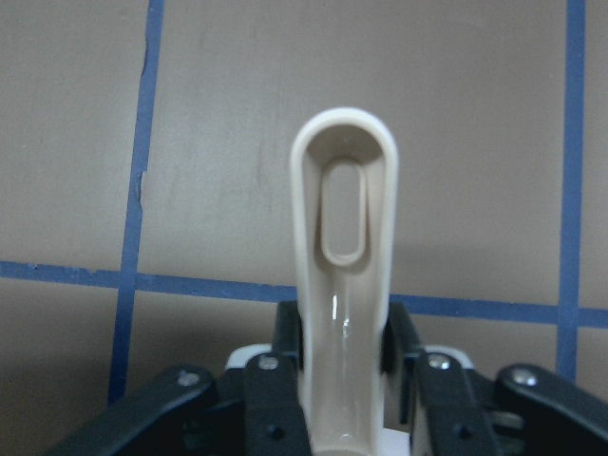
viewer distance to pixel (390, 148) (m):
0.153
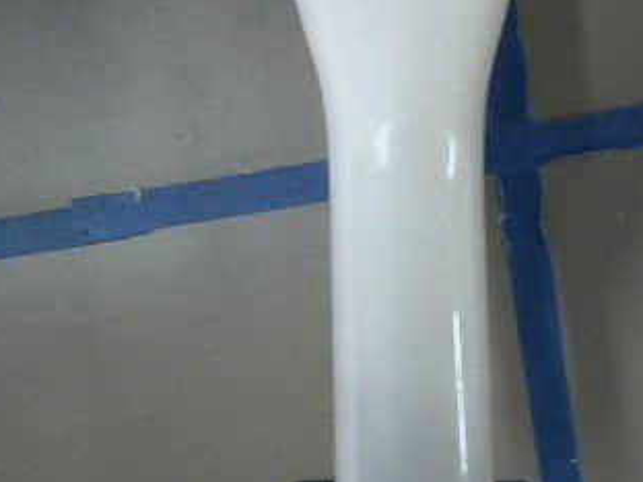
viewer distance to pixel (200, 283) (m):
0.228
